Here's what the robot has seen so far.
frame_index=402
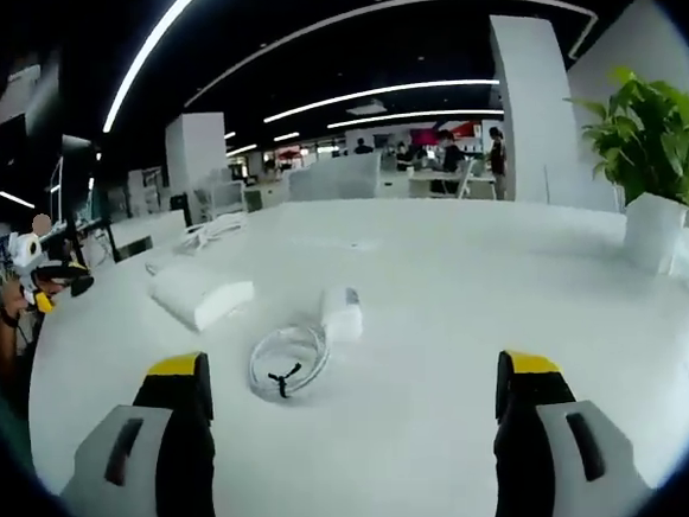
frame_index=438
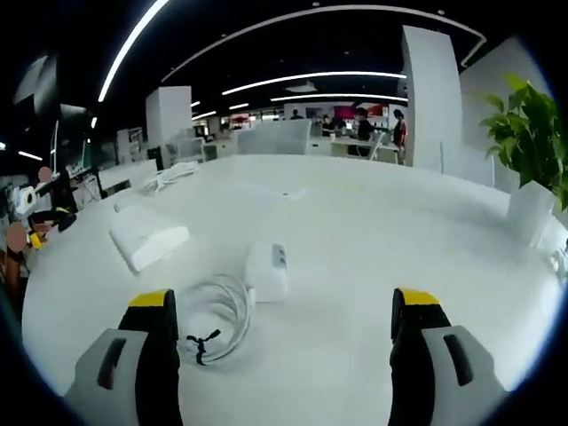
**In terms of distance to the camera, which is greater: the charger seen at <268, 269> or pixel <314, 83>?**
pixel <314, 83>

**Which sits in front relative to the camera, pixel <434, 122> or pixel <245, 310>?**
pixel <245, 310>

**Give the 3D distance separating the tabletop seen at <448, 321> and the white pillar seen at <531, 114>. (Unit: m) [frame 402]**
2.86

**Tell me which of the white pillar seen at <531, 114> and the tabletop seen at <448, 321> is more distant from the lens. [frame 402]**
white pillar

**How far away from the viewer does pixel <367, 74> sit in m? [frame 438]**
3.15

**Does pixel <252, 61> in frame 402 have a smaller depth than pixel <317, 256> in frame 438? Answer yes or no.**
No

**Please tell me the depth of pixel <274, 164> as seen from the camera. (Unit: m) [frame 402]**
4.68

